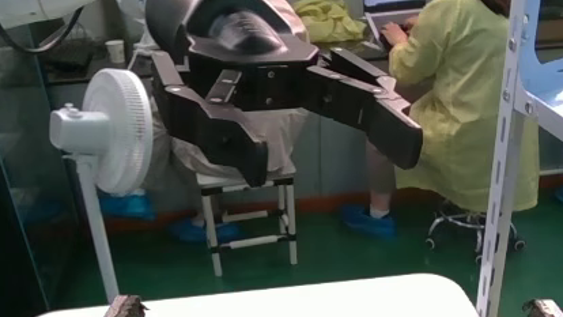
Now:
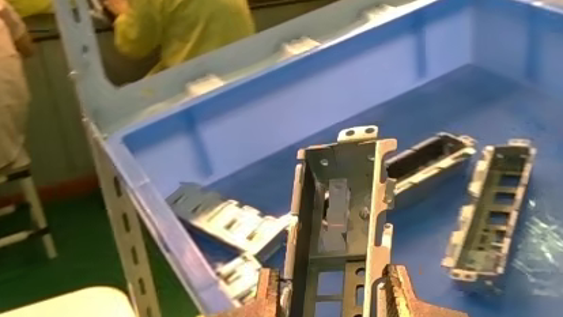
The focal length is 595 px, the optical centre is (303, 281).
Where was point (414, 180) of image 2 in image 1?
out of view
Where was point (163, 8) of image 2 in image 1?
[448, 40]
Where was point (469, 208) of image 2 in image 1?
out of view
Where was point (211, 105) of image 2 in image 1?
out of view
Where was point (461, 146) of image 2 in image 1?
out of view
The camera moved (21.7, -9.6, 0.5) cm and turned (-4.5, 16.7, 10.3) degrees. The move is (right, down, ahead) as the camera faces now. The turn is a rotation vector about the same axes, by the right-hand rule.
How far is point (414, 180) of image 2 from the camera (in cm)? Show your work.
In image 1: out of view, so can't triangulate
Estimated depth ≈ 41.5 cm
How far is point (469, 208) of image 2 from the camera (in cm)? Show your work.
In image 1: out of view, so can't triangulate
Estimated depth ≈ 37.1 cm
